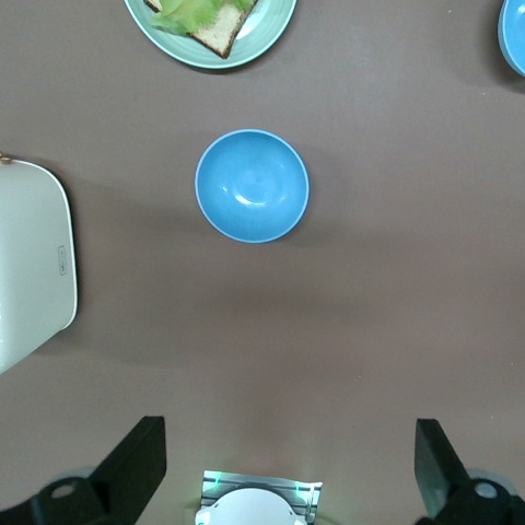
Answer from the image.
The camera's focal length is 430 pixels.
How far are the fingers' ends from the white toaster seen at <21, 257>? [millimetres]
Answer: 435 millimetres.
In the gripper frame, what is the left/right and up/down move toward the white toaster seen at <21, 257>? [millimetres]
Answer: Left 315 millimetres and up 47 millimetres.
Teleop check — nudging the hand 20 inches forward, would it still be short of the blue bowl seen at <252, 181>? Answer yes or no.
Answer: No.
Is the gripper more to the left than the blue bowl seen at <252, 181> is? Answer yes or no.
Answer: No.
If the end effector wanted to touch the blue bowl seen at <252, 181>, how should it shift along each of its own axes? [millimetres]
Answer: Left 77 millimetres, up 139 millimetres and forward 394 millimetres.
